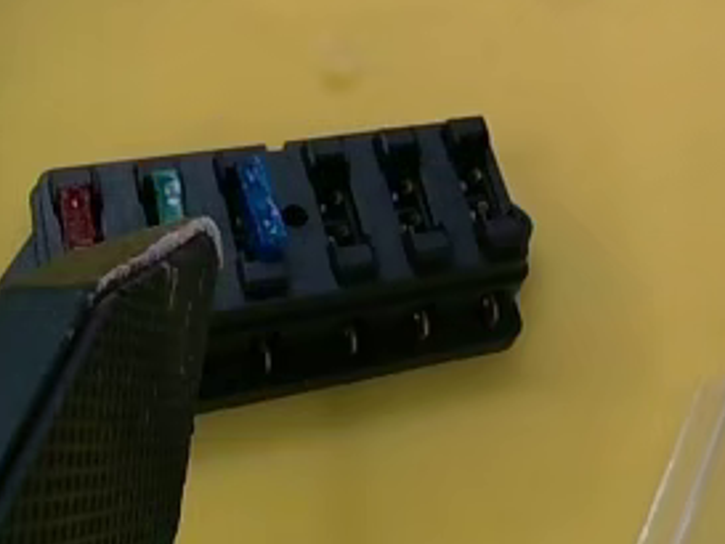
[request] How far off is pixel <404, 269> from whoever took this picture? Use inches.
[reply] The depth is 7.8 inches.
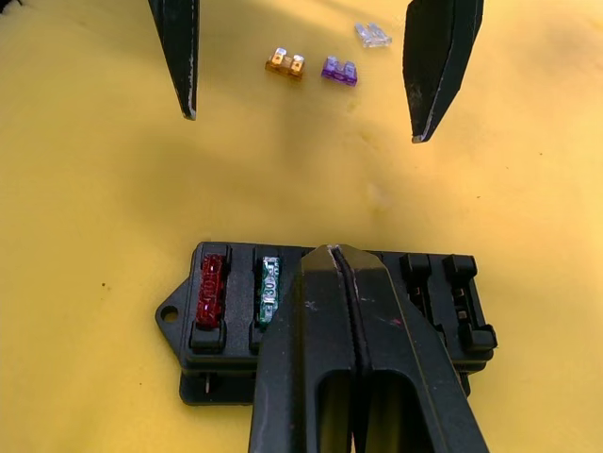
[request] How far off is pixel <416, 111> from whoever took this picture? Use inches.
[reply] The depth is 4.9 inches.
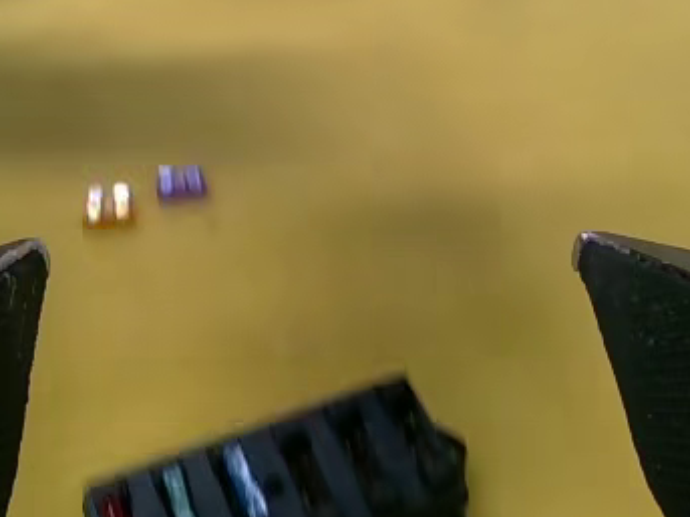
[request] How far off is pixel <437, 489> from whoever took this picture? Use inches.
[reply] The depth is 7.8 inches.
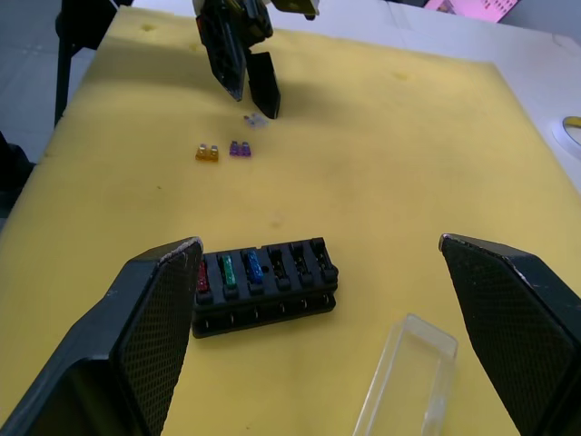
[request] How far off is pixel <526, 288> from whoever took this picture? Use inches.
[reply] The depth is 2.6 inches.
